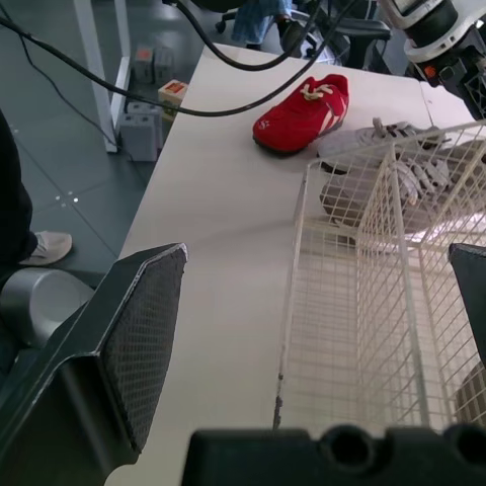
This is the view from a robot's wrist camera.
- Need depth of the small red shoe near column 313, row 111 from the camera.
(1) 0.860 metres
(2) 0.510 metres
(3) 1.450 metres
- (2)
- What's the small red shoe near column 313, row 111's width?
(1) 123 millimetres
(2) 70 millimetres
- (2)
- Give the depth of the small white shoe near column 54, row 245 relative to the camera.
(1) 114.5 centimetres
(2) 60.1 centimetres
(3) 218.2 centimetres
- (1)
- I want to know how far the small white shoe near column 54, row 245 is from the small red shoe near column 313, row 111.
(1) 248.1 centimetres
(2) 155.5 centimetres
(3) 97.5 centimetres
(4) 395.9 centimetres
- (3)
